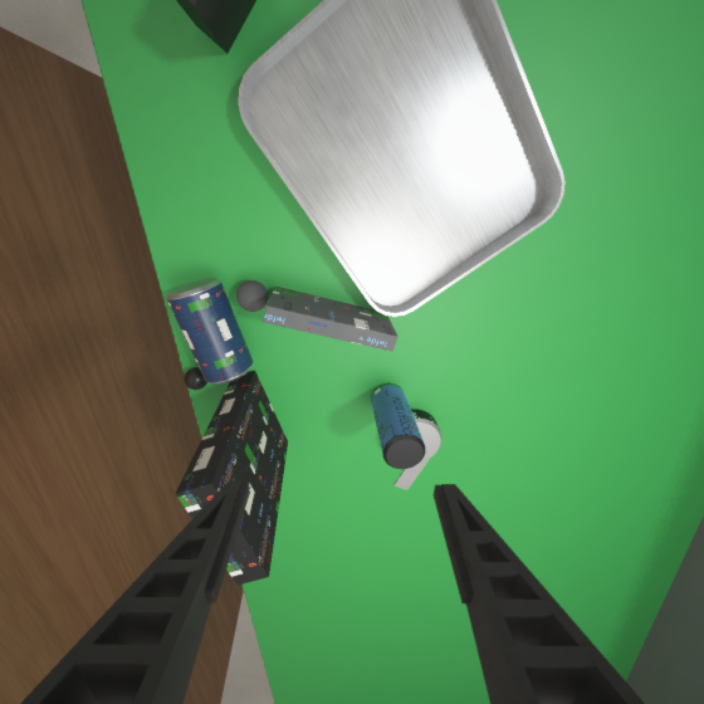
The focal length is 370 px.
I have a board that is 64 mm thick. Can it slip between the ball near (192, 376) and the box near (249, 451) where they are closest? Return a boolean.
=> False
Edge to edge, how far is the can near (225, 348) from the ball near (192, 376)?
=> 10 mm
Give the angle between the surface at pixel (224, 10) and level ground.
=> 90 degrees
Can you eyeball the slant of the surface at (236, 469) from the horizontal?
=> 90 degrees
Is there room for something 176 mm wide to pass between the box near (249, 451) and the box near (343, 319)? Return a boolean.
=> False
